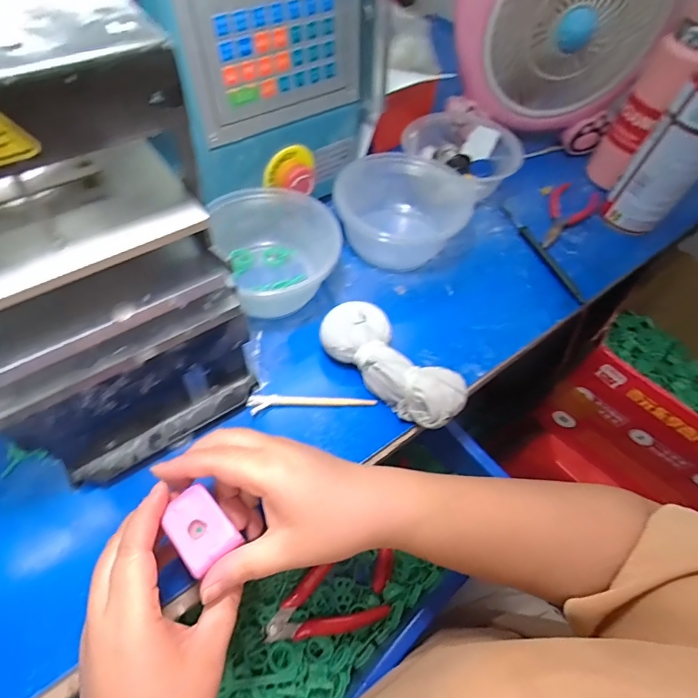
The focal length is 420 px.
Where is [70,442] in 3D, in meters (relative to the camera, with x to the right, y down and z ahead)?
(-0.185, 0.062, 0.264)

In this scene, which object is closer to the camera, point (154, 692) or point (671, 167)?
point (154, 692)

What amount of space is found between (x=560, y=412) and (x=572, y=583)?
0.398 meters

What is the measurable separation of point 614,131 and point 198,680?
0.668 meters

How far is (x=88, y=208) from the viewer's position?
0.677 feet

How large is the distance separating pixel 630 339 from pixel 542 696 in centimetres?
66.8

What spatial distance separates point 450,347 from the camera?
16.17 inches

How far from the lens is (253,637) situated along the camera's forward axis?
1.207 ft

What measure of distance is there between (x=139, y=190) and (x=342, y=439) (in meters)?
0.231

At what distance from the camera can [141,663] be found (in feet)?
0.598

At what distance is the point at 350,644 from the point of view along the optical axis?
377 mm

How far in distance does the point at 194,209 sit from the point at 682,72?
1.557 feet

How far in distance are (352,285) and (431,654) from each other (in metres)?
0.316

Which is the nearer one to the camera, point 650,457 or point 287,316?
point 287,316

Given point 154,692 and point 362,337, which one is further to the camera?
point 362,337

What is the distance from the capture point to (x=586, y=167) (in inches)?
22.97

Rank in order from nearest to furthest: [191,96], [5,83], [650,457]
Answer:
[5,83], [191,96], [650,457]

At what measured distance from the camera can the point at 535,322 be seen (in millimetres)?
438

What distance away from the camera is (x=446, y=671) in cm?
23.1

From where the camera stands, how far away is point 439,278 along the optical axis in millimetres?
460

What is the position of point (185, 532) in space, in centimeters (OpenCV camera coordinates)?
(-9.4, 10.4, 23.0)

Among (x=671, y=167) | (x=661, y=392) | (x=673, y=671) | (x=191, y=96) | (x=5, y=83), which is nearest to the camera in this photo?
(x=5, y=83)

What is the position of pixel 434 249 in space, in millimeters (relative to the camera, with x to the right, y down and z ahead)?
(90, -107, 470)
